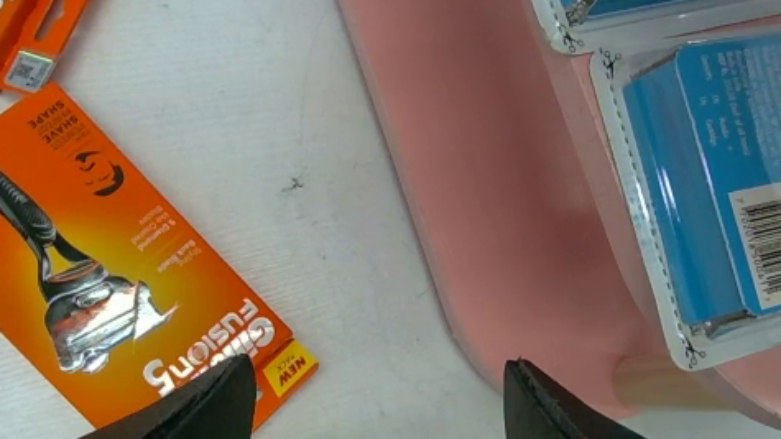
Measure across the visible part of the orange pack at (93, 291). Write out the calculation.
Real span ≈ 9.8 cm
Endpoints: (27, 356), (177, 211)
Span in the image = √((177 - 27)² + (356 - 211)²) = 209 px
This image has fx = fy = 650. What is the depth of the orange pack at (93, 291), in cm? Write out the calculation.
Depth = focal length × real span / span in the image = 650 × 9.8 / 209 = 30.5 cm
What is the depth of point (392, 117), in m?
0.362
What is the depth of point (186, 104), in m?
0.360
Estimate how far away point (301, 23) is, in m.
0.383
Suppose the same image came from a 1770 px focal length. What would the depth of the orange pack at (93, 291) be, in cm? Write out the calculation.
Depth = focal length × real span / span in the image = 1770 × 9.8 / 209 = 83.0 cm
